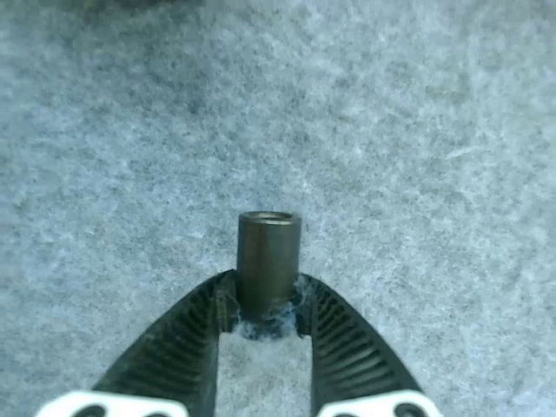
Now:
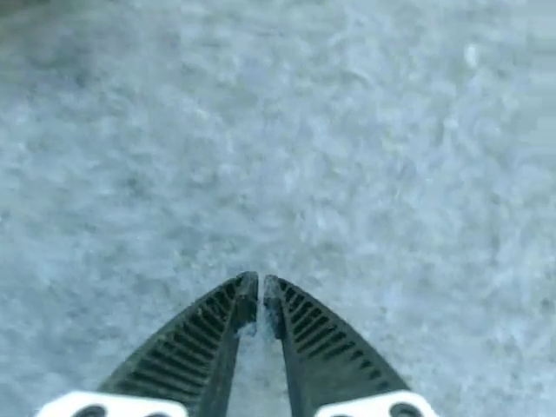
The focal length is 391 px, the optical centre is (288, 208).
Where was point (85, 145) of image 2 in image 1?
[190, 183]
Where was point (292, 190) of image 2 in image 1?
[365, 288]
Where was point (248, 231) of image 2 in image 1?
hidden
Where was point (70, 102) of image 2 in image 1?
[185, 134]
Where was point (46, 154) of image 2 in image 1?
[151, 180]
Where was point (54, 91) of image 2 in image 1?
[171, 116]
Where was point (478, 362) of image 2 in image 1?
out of view
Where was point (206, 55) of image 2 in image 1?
[329, 128]
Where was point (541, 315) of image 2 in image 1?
out of view
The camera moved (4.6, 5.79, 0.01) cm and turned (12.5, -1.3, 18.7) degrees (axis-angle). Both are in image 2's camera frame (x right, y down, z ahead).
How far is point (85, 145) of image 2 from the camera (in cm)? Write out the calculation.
Match in image 1: (190, 183)
Lens distortion: small
Corrected for the turn = (190, 183) rotated by (-12.5, 1.3, -18.7) degrees = (209, 299)
Parallax in y = 299 - 145 = 154 px
Pixels from centre = 299 - 208 = 91 px
Depth = (focal length × move down - pixels from centre × move ahead) / parallax = (391 × 5.79 - 91 × 0.01) / 154 = (2263.89 - 0.91) / 154 = 2262.98 / 154 = 14.7 cm
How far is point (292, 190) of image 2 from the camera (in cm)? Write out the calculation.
Match in image 1: (365, 288)
Lens distortion: small
Corrected for the turn = (365, 288) rotated by (-12.5, 1.3, -18.7) degrees = (417, 348)
Parallax in y = 348 - 190 = 158 px
Pixels from centre = 348 - 208 = 140 px
Depth = (focal length × move down - pixels from centre × move ahead) / parallax = (391 × 5.79 - 140 × 0.01) / 158 = (2263.89 - 1.4) / 158 = 2262.49 / 158 = 14.3 cm
